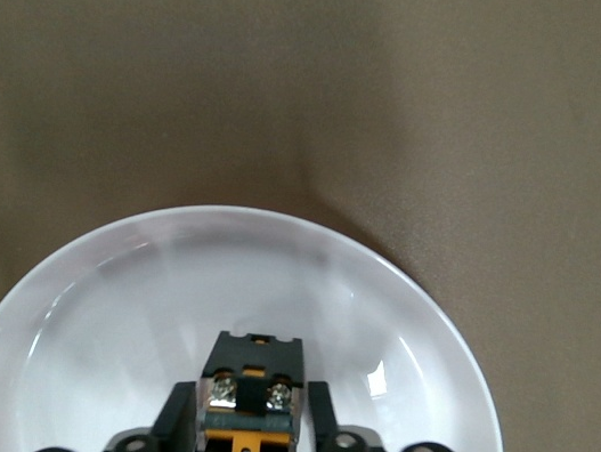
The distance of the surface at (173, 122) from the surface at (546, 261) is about 13.3 cm.
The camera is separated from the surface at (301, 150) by 14.7 cm.
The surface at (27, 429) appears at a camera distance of 15.3 cm.
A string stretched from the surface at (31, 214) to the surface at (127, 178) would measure 3.7 cm.
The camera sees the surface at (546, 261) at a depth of 15.1 cm.
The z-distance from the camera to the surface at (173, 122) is 14.6 cm.
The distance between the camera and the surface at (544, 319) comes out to 15.4 cm.
